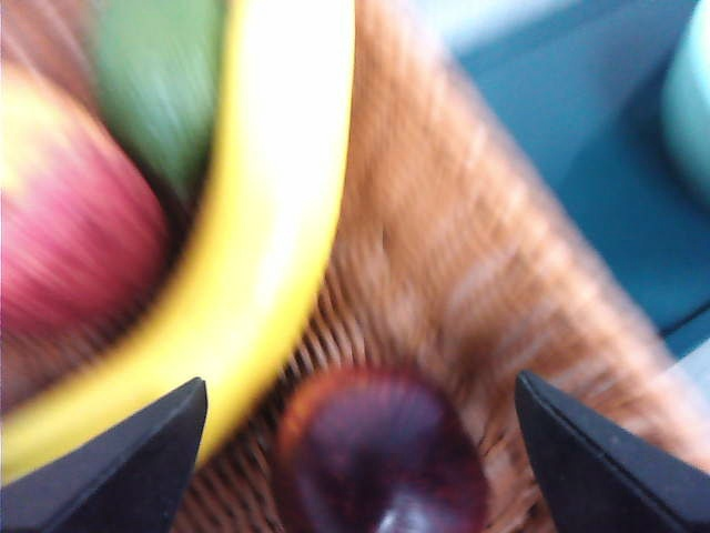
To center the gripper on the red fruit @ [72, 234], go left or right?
left
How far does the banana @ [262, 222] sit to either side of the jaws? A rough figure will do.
left 3 cm
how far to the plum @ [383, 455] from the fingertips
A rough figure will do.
2 cm
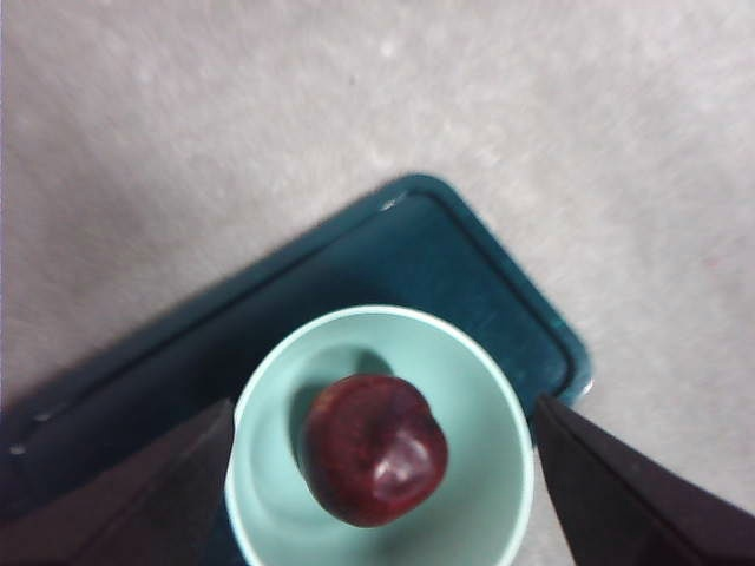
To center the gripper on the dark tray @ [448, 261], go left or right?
right
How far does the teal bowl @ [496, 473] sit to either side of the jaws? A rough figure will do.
right 5 cm
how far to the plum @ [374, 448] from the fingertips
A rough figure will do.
10 cm
